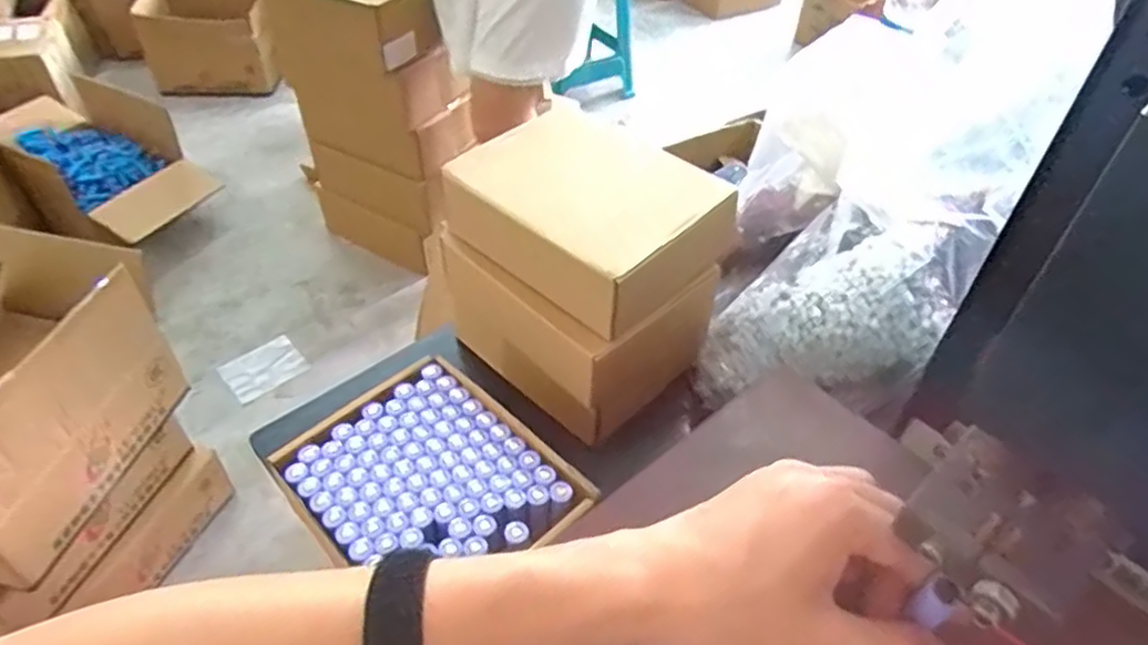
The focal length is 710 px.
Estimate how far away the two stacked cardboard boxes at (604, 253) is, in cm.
54.0
